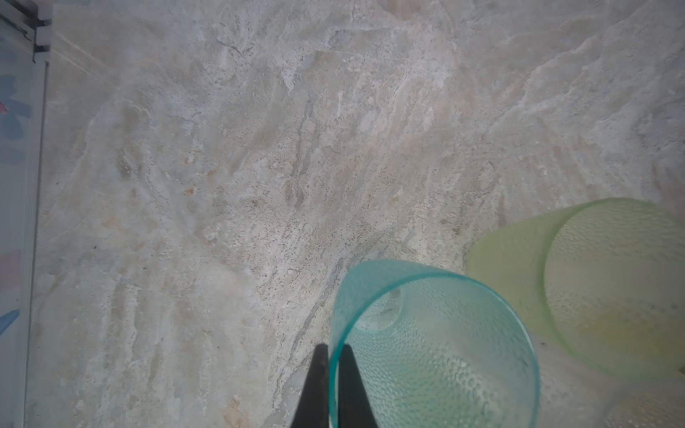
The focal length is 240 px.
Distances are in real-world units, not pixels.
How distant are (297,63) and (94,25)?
22.3cm

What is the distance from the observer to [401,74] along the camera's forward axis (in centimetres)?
23.0

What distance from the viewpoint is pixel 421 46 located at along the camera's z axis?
0.761ft

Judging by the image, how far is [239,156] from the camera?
23.1 cm

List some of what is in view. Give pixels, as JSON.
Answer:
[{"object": "tall teal glass", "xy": [437, 352]}]

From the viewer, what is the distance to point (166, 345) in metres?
0.22

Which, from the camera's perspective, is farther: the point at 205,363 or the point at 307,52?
the point at 307,52

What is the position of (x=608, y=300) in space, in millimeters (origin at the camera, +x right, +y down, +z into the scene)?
(129, 36, 114)

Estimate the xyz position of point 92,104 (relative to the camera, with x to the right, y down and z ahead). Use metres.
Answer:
(-0.249, -0.109, 0.244)

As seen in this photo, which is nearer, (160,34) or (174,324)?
(174,324)

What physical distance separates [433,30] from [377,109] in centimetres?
9.3

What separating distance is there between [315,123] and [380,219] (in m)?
0.10

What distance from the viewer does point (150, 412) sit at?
0.21 m

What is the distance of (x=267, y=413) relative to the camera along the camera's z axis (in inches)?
8.15

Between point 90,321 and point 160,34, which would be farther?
point 160,34

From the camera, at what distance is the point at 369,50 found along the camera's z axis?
0.23 meters

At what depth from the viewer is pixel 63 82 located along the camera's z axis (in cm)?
24.9

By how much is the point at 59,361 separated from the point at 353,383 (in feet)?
1.02
